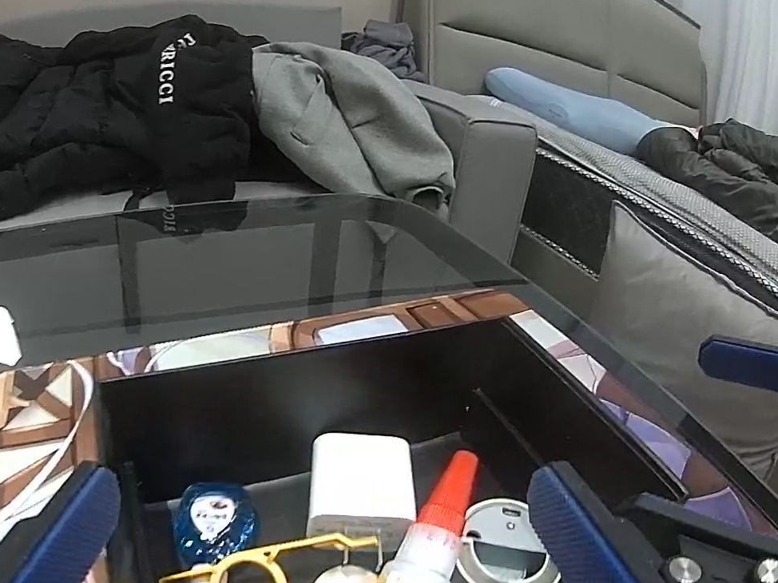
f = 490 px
After swapping the grey hoodie seen at column 334, row 110 with the black puffer jacket seen at column 18, row 124, is the black puffer jacket seen at column 18, row 124 on the right or left side of the grey hoodie seen at column 334, row 110, as seen by the camera?
right
Suppose a leash fixed at the camera lets a toy go as far as the white charger block seen at column 360, row 474 at most. Could the toy get to the grey hoodie seen at column 334, row 110?
no
Starting your eye at the black puffer jacket seen at column 18, row 124 in the image and moving it to the grey hoodie seen at column 334, row 110, does your gaze move right or left?
right
Does the black puffer jacket seen at column 18, row 124 fail to be nearer the lens than the white charger block seen at column 360, row 474?
yes
